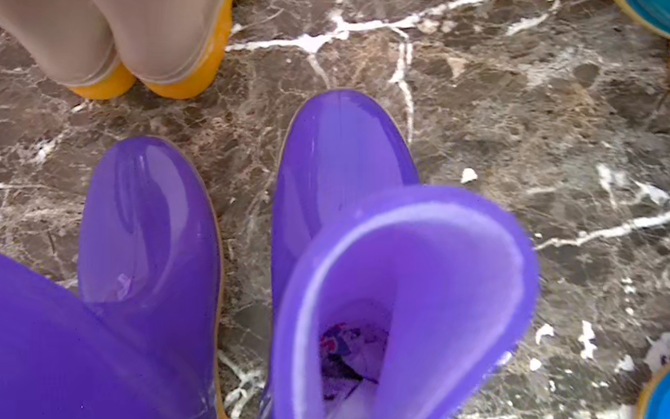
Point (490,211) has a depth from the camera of 0.06 m.
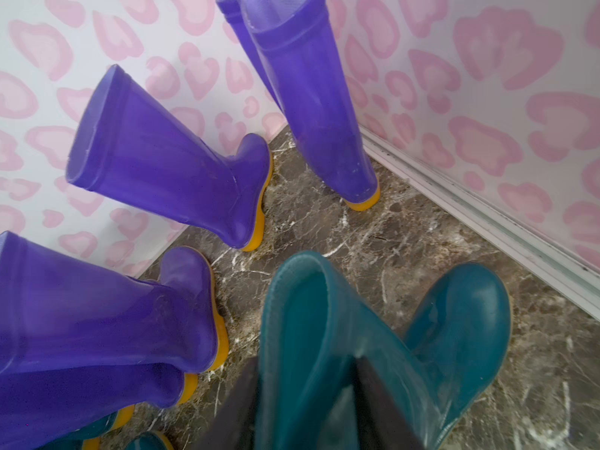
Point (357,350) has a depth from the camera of 0.10 m.
